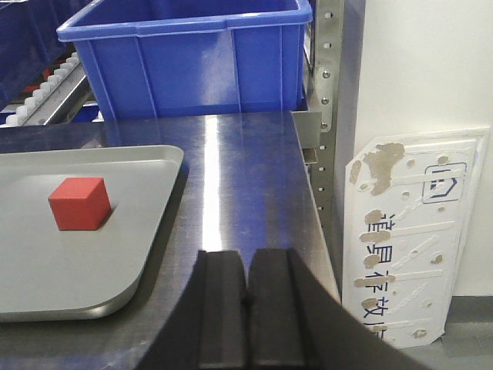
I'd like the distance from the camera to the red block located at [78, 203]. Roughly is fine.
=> Approx. 0.33 m
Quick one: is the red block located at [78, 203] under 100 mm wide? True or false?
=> True
